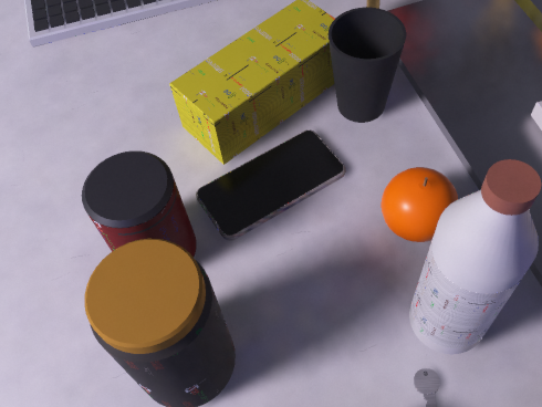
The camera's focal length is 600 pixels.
Question: Tell me the distance between the camera and the cup @ (x=365, y=75). (in centimeters)
Answer: 56.4 centimetres or so.

Question: what is distance of the can @ (x=136, y=201) to the camera
(in centimeters)
Answer: I'd say 46.6 centimetres.

Question: i need the depth for the key @ (x=428, y=393)
(in centimeters)
Answer: Looks like 47.4 centimetres.

Question: What's the depth to pixel (x=153, y=13), in centimeters?
Answer: About 74.2 centimetres.

Question: Is pixel (x=482, y=64) out past 27 centimetres from the camera?
Answer: yes

